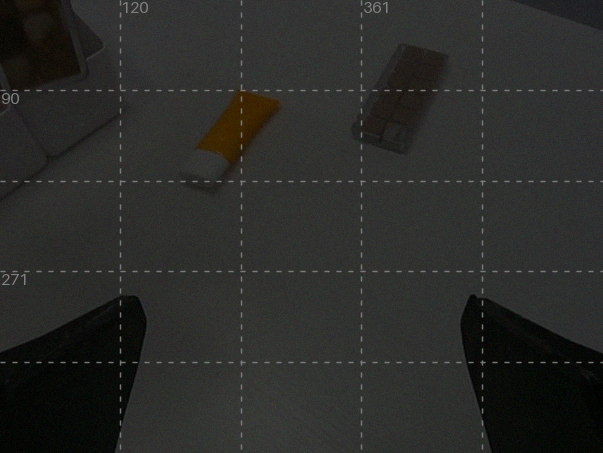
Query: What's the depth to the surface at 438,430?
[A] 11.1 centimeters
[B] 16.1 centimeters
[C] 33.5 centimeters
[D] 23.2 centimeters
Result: C
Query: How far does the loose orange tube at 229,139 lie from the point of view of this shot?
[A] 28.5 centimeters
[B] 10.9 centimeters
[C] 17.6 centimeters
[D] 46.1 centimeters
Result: D
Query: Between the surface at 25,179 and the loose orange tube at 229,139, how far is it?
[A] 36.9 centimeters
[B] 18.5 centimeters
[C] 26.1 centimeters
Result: B
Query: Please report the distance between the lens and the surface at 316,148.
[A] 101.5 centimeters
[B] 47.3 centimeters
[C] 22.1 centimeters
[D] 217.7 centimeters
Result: B
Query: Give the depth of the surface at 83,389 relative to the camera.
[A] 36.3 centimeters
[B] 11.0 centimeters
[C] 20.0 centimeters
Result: B
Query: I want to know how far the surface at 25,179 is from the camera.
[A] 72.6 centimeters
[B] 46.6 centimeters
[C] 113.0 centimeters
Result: B
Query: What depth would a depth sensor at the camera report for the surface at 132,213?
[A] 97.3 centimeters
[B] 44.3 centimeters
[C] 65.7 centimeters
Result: B
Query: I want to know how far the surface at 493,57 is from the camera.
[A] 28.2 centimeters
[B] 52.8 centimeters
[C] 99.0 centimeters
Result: B
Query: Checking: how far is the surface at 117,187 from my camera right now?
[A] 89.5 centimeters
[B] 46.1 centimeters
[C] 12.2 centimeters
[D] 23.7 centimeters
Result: B
